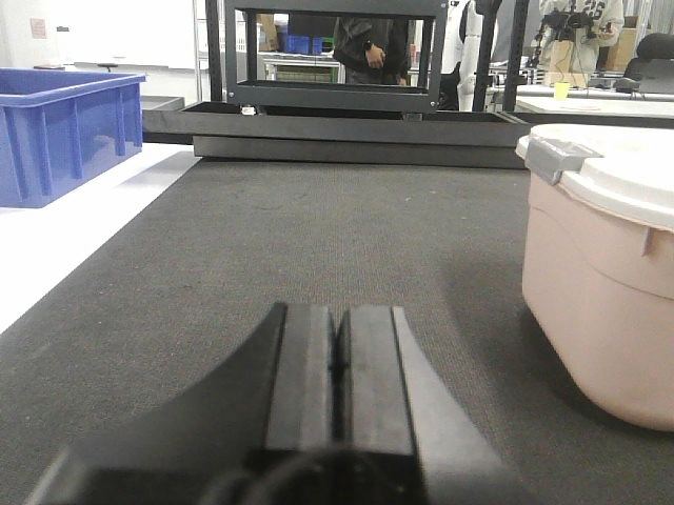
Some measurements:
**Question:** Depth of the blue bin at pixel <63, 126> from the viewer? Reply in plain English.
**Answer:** I'd say 79.2 centimetres.

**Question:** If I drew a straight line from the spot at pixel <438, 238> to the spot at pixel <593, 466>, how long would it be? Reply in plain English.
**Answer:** Looks like 36.3 centimetres.

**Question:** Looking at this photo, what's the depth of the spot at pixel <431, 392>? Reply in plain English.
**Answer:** Its depth is about 8.5 centimetres.

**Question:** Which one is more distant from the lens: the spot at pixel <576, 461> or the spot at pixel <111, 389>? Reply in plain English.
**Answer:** The spot at pixel <111, 389>, by depth.

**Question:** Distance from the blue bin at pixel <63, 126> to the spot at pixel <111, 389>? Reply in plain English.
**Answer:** approx 57.2 centimetres

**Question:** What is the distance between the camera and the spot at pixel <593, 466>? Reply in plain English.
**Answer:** Approximately 29.2 centimetres.

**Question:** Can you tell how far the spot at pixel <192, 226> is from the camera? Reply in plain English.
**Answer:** Maybe 67.0 centimetres.

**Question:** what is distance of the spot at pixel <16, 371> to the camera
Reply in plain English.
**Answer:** Depth: 36.9 centimetres.

